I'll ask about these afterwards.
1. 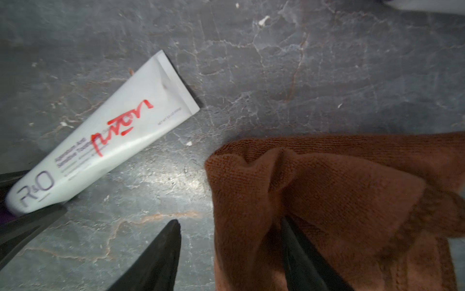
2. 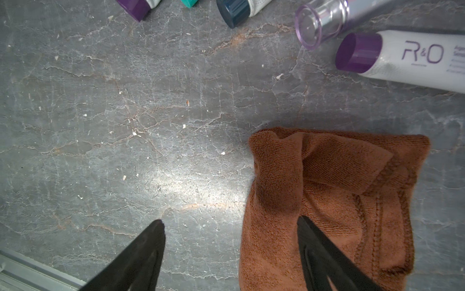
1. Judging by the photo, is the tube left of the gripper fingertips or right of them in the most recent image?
Right.
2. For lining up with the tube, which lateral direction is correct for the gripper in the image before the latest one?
Left.
